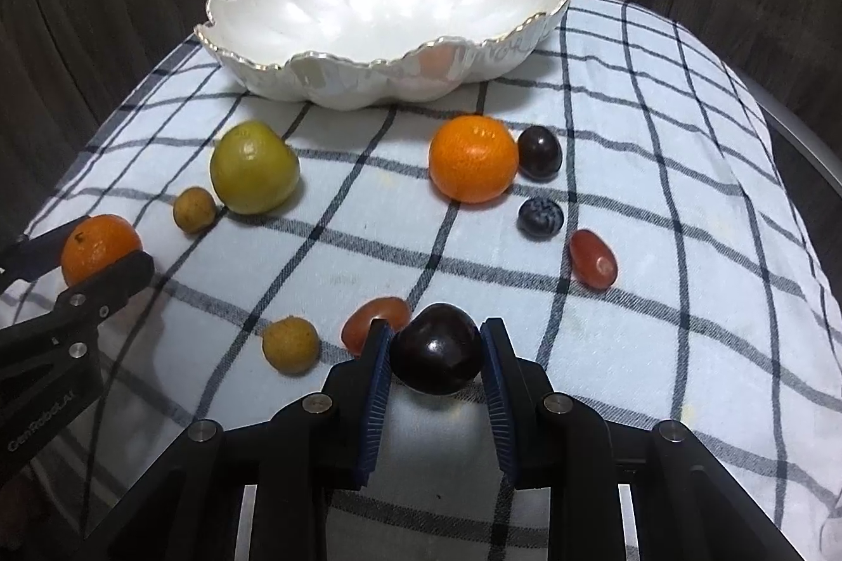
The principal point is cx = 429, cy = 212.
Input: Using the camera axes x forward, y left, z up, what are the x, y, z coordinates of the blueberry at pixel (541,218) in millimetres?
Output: 174, -49, 3
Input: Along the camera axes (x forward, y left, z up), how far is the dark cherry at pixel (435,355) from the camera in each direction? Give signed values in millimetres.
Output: 101, 0, -36
